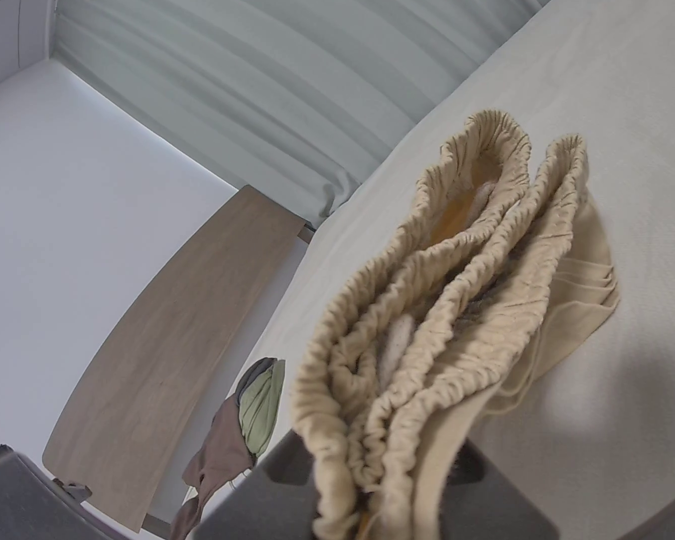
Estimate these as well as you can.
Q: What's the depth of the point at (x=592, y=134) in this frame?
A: It's roughly 0.127 meters from the lens.
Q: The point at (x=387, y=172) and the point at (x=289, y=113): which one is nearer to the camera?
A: The point at (x=387, y=172) is nearer.
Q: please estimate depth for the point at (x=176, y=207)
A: Somewhere near 1.162 meters.
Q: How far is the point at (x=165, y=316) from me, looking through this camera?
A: 0.895 meters or so.
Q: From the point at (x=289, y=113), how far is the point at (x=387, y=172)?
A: I get 0.569 meters.
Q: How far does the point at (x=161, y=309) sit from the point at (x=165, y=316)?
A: That's roughly 0.032 meters.
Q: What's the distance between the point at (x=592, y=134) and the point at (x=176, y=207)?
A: Somewhere around 1.445 meters.
